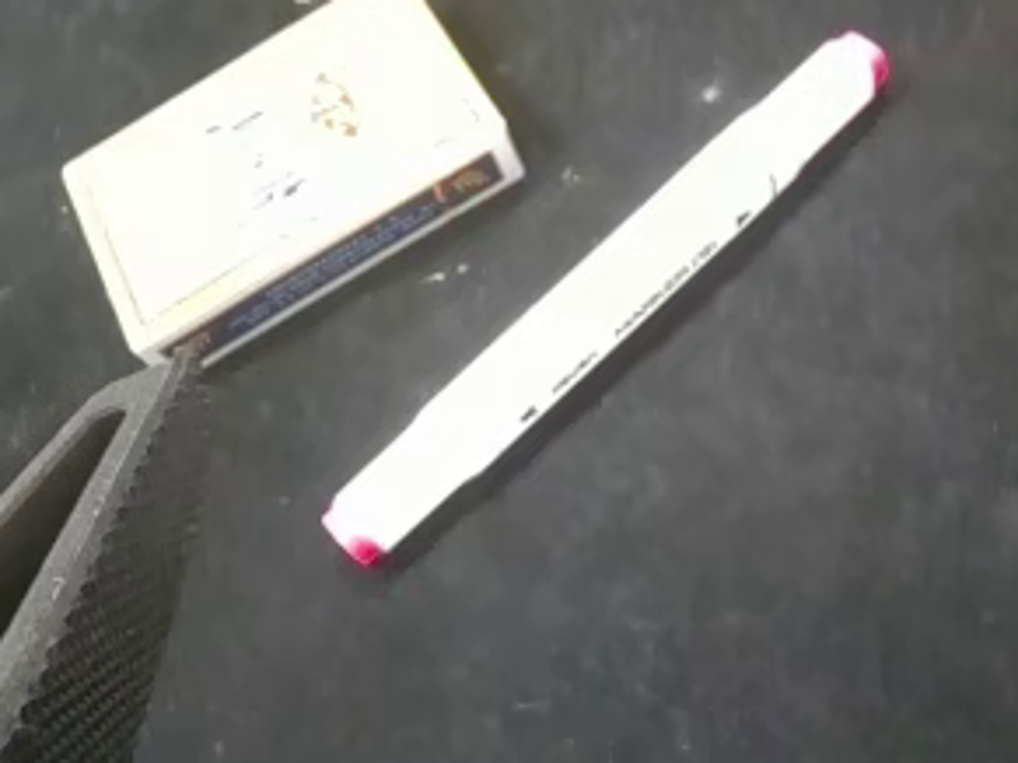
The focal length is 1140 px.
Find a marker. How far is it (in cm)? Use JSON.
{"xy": [704, 204], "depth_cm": 23.1}
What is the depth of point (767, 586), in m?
0.211
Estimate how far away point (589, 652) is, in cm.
21.5
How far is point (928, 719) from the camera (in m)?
0.195
